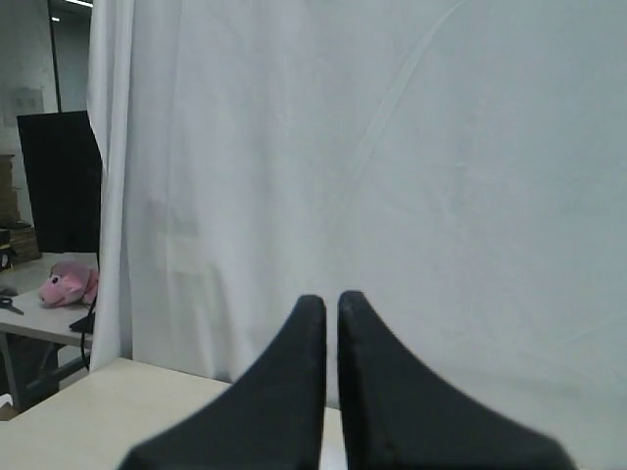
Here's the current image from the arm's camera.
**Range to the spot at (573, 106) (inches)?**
25.7in

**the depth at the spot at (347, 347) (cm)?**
9.4cm

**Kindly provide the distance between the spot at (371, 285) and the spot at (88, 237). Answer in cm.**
82.2cm

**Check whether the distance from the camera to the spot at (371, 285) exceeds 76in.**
no

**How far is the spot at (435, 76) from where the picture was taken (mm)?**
711mm

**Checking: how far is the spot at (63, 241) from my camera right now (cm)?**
130.3cm

